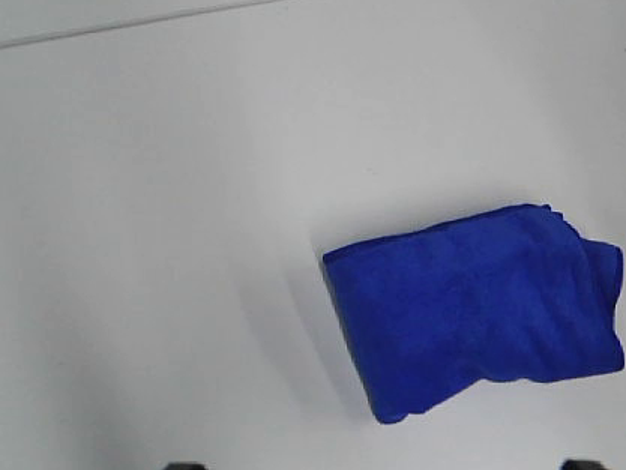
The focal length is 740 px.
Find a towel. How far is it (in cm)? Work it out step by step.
Location: (482, 310)
Edges: (462, 218), (500, 382)
Apparent span = √((500 - 462)² + (382 - 218)²) = 168 px
True span ≈ 10.0 cm
Distance = focal length × true span / apparent span = 740 × 10.0 / 168 = 44.0 cm
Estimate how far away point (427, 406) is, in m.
0.427
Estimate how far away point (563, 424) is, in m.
0.481
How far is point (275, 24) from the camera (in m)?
0.472
